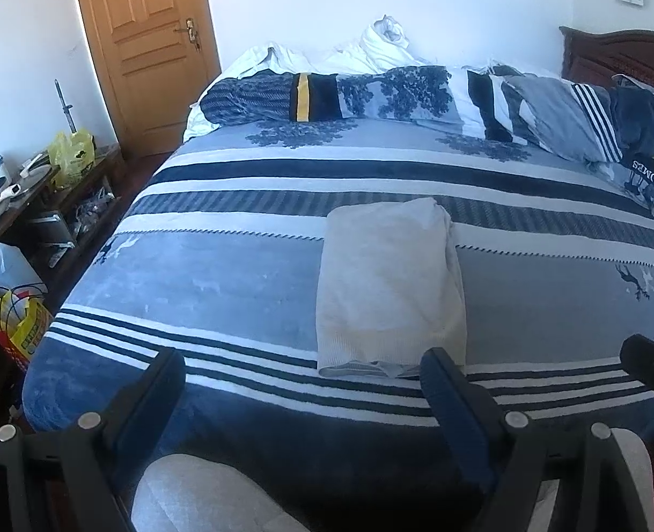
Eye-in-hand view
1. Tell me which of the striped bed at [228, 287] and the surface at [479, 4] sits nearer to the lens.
Should be the striped bed at [228, 287].
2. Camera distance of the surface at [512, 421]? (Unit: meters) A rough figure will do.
That's 0.07 meters.
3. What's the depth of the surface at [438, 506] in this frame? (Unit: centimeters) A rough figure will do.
Somewhere near 29 centimeters.
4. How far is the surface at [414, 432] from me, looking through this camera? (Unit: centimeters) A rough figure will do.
The depth is 35 centimeters.
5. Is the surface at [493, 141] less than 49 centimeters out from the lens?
no
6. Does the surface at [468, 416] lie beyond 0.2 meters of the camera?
no
